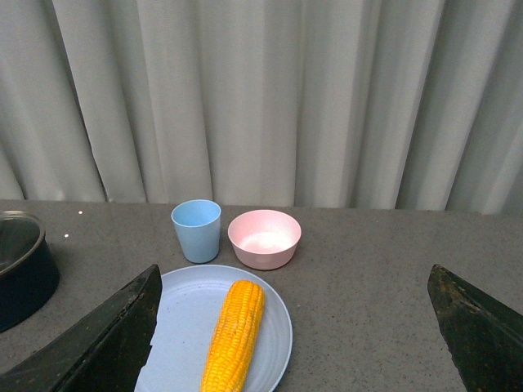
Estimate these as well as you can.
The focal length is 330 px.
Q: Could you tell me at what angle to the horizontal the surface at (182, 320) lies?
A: 1 deg.
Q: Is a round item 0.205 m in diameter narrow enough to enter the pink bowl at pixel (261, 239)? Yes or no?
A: No.
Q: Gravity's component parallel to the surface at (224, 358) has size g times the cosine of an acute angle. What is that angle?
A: 82 deg.
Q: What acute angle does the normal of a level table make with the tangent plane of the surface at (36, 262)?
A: 7 deg.
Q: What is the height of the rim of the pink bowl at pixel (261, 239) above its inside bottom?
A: 0.042 m.
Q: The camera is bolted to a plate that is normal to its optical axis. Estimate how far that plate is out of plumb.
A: 30 deg.
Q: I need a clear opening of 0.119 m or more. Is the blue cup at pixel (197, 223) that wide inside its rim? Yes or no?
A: No.
